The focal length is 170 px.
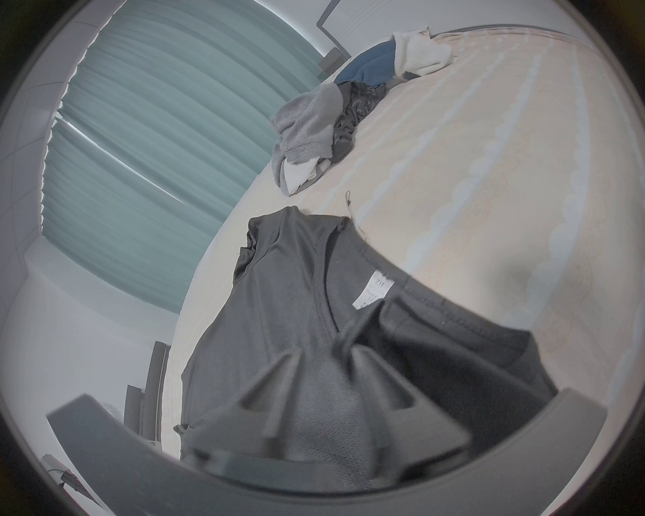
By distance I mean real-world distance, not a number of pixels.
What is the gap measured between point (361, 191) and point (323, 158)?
13.3 centimetres

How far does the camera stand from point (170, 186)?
112.3cm

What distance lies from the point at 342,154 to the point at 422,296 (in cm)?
25.7

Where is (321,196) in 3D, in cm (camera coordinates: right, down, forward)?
(-0.1, -9.3, 25.5)

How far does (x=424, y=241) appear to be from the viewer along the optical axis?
0.114 m

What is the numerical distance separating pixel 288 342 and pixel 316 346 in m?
0.038

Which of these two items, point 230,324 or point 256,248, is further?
point 256,248

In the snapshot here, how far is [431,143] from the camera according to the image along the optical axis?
14.5cm

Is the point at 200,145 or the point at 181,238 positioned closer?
the point at 200,145

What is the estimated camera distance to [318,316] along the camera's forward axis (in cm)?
14.6

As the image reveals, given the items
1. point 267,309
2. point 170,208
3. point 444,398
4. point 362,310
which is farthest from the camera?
point 170,208

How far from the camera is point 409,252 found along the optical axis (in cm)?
12.0

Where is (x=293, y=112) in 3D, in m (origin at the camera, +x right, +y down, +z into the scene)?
(-0.057, -0.291, 0.283)

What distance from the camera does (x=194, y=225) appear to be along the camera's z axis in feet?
4.496

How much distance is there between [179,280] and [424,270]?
2.297 metres

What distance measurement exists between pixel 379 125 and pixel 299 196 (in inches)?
7.56

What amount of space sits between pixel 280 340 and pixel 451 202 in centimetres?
19.4

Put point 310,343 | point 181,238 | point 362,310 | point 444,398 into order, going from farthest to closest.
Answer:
point 181,238
point 310,343
point 362,310
point 444,398

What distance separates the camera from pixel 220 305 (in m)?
0.375

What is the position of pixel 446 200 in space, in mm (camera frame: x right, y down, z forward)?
(96, -44, 112)

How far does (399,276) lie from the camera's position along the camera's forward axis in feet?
0.376

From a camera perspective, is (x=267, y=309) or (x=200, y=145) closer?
(x=267, y=309)

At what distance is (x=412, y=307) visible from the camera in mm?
100
